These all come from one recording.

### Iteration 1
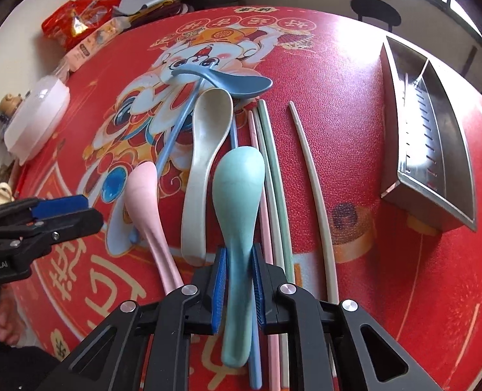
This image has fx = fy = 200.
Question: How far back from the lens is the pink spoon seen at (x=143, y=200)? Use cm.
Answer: 13.4 cm

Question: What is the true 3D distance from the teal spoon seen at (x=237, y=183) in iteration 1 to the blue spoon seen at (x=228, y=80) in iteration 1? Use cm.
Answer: 13.0 cm

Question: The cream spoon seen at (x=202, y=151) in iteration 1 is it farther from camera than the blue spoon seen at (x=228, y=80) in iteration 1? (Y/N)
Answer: N


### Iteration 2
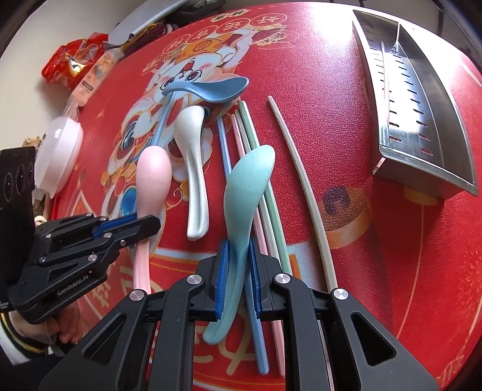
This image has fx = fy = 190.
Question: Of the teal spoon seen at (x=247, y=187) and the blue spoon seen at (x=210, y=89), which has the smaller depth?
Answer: the teal spoon

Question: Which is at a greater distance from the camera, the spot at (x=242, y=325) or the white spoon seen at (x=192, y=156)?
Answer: the white spoon seen at (x=192, y=156)

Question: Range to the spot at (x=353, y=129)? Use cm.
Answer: 12.4 cm

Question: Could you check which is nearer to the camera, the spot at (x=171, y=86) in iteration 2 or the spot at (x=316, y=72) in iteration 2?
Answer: the spot at (x=316, y=72) in iteration 2

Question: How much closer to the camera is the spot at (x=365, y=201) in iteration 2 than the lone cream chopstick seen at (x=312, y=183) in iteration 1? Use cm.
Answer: 2.8 cm


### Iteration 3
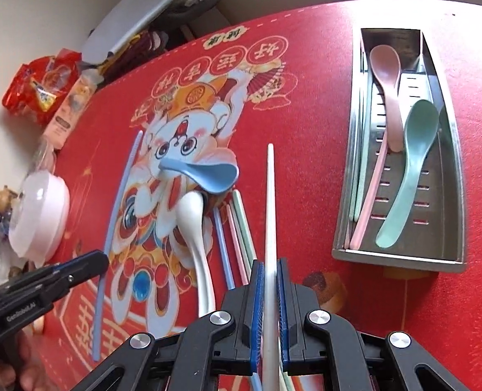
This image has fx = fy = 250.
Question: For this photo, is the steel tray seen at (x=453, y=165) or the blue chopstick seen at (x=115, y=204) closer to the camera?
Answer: the steel tray


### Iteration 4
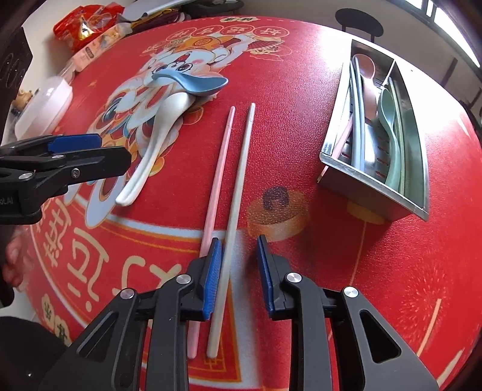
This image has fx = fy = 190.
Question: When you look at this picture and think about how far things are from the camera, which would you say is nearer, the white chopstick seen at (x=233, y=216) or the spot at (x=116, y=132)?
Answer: the white chopstick seen at (x=233, y=216)

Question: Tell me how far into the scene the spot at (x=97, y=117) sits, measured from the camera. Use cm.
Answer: 21.8 cm

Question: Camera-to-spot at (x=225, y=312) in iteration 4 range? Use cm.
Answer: 11.5 cm

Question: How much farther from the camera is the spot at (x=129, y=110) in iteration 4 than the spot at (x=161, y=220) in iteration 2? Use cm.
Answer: 3.9 cm

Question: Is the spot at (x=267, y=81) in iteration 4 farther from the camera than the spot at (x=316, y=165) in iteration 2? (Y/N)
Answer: Y

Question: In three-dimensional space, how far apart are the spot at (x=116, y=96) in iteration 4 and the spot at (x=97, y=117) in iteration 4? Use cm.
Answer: 4.7 cm

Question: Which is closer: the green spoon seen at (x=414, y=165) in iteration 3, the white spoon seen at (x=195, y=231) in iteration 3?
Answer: the green spoon

